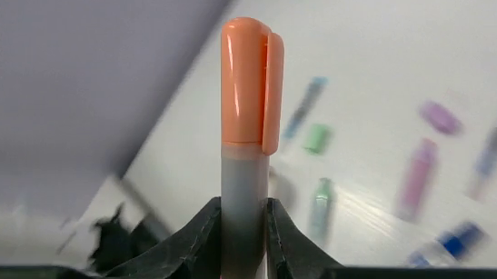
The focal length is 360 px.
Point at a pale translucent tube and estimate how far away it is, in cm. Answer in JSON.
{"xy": [245, 164], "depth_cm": 11.7}
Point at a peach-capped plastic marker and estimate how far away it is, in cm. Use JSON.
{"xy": [252, 50], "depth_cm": 10.9}
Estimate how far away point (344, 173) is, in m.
0.490
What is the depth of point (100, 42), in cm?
70.7
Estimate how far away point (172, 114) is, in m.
0.781
